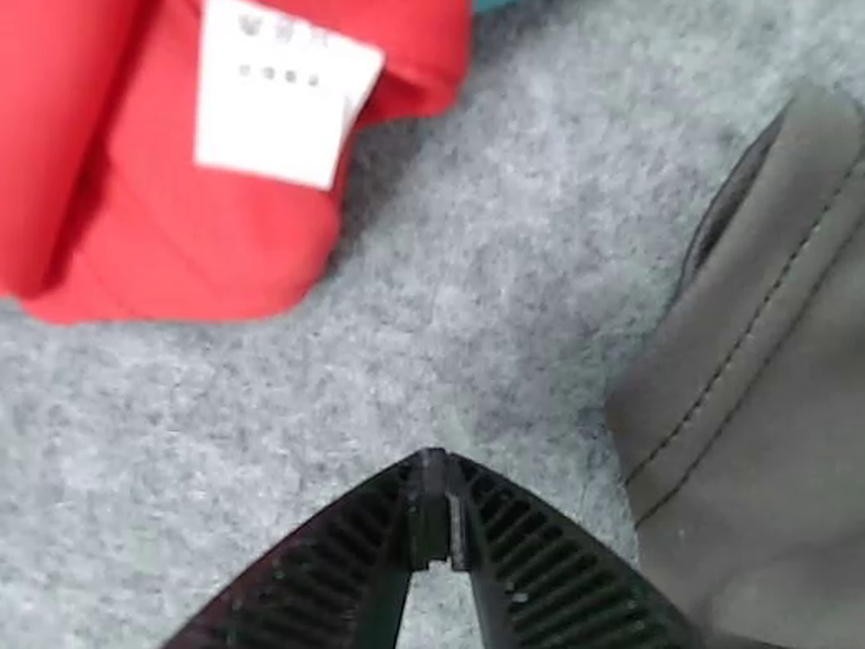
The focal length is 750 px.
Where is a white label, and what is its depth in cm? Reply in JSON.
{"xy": [286, 83], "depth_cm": 7.6}
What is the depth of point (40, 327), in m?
0.129
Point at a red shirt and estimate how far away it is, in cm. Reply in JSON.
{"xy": [97, 219], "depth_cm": 10.5}
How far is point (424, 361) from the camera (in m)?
0.130
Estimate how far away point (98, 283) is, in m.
0.110
